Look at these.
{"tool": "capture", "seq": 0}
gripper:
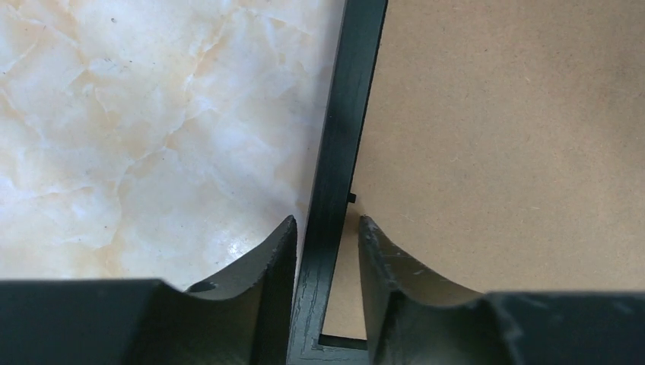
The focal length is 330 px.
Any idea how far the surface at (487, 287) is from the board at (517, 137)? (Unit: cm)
8

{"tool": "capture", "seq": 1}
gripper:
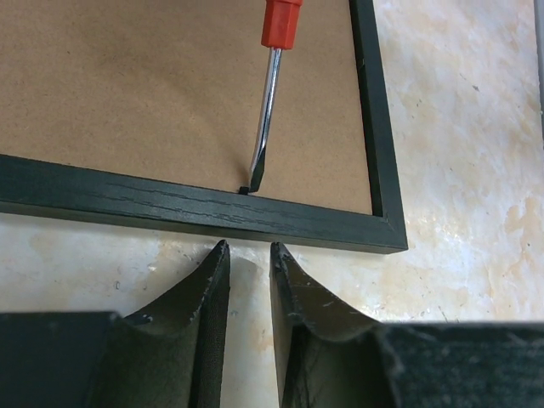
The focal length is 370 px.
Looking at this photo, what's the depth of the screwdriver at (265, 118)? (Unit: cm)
15

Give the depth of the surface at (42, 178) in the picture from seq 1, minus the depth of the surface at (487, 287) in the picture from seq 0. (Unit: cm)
-5

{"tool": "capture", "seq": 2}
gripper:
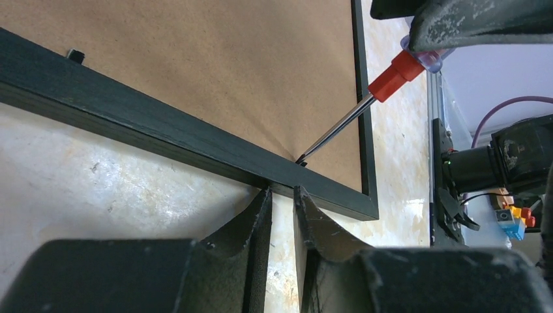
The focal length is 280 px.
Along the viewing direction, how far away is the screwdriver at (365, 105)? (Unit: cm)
14

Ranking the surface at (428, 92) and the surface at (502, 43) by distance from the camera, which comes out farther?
surface at (428, 92)

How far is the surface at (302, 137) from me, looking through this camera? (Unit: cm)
18

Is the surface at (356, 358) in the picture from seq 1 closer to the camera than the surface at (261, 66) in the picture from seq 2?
Yes

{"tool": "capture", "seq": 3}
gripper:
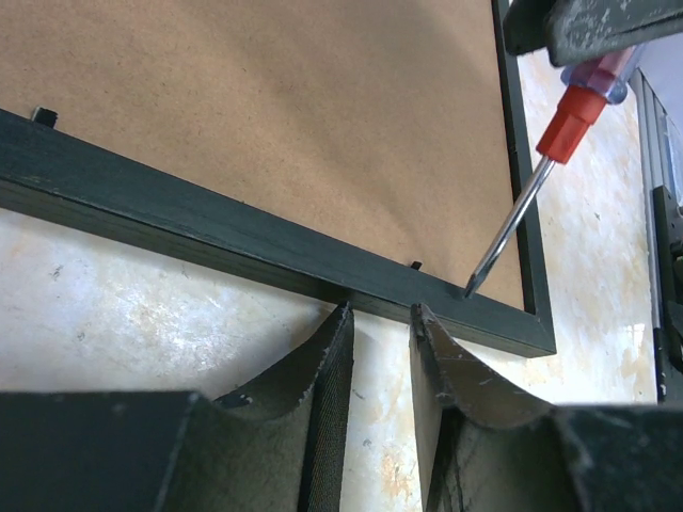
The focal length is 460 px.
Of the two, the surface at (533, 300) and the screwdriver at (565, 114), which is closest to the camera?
screwdriver at (565, 114)

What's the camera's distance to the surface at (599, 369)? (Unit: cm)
26

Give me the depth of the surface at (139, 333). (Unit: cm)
12

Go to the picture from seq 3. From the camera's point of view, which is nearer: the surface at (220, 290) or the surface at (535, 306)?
surface at (220, 290)

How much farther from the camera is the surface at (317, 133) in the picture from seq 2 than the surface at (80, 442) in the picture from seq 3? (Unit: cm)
16

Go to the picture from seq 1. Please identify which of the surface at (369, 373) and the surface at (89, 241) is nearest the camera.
surface at (369, 373)

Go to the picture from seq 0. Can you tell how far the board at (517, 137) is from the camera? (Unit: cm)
15

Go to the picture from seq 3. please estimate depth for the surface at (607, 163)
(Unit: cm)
38

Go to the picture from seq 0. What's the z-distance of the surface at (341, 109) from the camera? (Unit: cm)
14

